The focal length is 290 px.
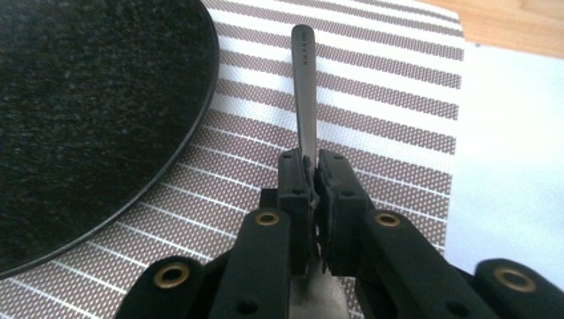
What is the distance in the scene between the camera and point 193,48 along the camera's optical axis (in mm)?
163

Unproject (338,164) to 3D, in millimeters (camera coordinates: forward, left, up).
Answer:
(94, -19, -2)

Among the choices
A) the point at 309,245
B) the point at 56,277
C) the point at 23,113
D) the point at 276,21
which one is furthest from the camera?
the point at 276,21

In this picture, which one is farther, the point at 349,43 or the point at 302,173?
the point at 349,43

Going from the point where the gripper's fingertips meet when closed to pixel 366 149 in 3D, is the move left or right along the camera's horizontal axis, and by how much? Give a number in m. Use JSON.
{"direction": "right", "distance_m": 0.036}

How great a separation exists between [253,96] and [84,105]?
9.5 cm

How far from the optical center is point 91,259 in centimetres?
13.3

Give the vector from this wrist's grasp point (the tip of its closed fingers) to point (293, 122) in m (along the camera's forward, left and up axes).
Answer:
(0.049, 0.002, 0.027)

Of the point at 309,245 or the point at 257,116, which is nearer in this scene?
the point at 309,245

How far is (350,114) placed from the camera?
0.162m

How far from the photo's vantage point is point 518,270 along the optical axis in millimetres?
56

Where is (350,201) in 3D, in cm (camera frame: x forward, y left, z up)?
(7.5, -1.8, -1.1)

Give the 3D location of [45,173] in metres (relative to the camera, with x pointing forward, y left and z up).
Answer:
(0.142, 0.117, -0.007)

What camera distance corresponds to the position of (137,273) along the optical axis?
0.424 ft

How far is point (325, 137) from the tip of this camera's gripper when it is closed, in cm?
5.0

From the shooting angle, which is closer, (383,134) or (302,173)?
(302,173)

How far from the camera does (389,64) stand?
177 millimetres

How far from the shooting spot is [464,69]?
0.569ft

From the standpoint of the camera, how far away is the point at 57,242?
11.4 centimetres

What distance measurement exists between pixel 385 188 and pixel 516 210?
6.1cm

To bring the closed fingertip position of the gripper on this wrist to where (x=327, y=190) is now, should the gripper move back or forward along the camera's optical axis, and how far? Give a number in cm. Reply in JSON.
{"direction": "back", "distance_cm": 3.0}

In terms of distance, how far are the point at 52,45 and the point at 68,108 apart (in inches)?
2.14

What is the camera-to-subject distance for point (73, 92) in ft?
0.543

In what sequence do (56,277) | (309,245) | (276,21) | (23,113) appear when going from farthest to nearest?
(276,21)
(23,113)
(56,277)
(309,245)

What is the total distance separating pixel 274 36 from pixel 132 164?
0.121 m

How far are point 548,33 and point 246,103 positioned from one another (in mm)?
221
